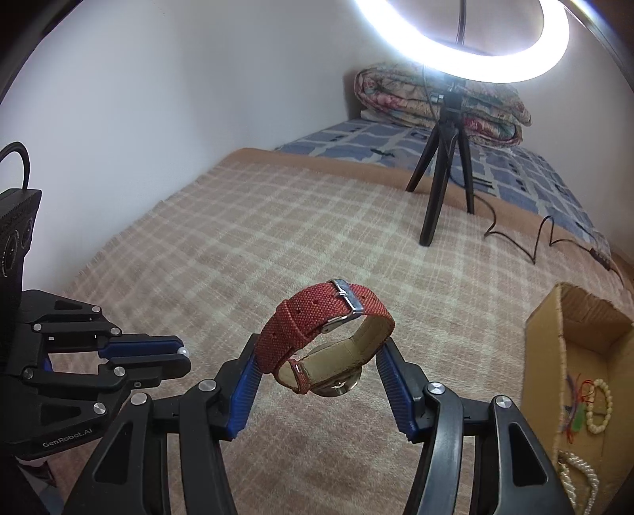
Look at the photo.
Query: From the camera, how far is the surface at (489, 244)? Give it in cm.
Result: The depth is 27.0 centimeters.
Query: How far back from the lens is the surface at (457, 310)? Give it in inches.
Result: I'd say 8.1 inches.
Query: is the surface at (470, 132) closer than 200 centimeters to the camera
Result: Yes.
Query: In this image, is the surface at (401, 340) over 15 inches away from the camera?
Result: No.
